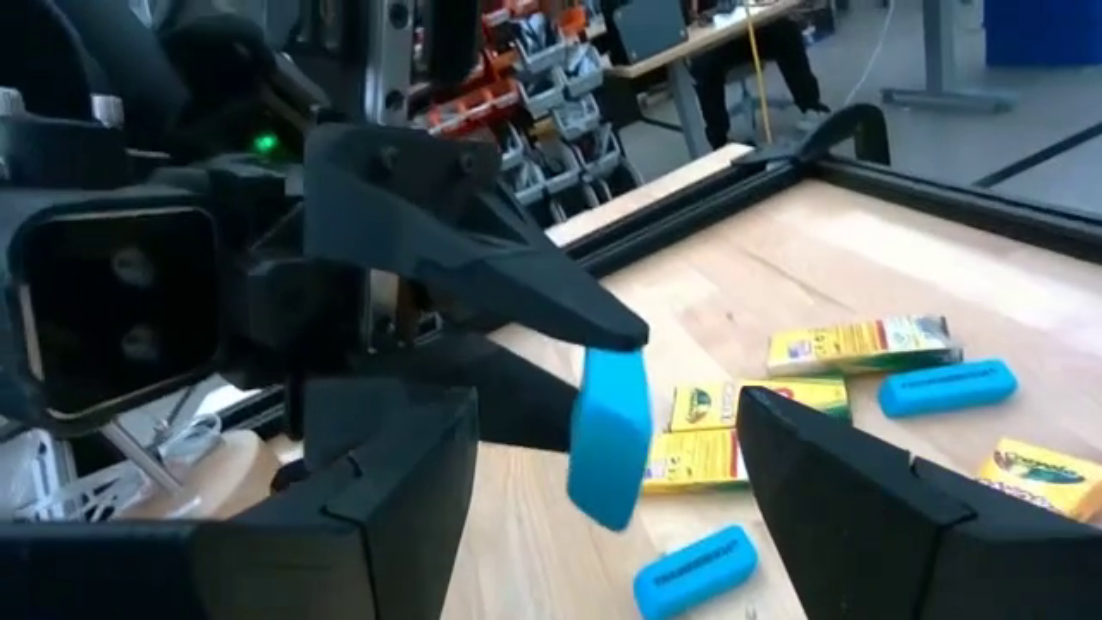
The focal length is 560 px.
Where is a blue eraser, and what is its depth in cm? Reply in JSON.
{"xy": [610, 424], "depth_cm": 8.9}
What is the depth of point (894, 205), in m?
0.450
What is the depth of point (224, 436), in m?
0.485
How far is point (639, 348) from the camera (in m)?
0.111
